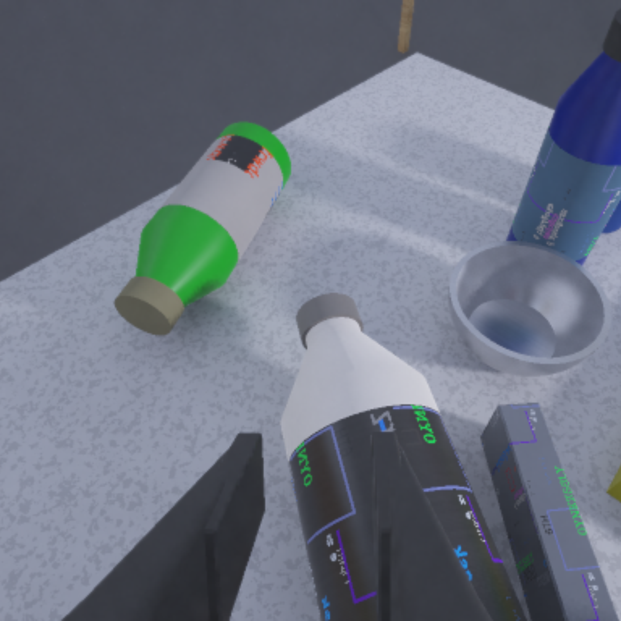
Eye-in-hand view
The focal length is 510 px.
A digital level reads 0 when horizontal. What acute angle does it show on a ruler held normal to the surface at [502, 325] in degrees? 90
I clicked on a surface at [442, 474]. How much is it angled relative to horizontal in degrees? 32
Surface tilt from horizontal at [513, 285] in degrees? 57
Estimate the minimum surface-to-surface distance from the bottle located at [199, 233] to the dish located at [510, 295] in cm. 11.5
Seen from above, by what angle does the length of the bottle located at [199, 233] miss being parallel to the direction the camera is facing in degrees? 22
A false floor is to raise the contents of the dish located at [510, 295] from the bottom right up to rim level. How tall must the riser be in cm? 3.1
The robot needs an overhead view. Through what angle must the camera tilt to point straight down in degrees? 38
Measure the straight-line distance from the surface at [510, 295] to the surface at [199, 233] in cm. 17.5
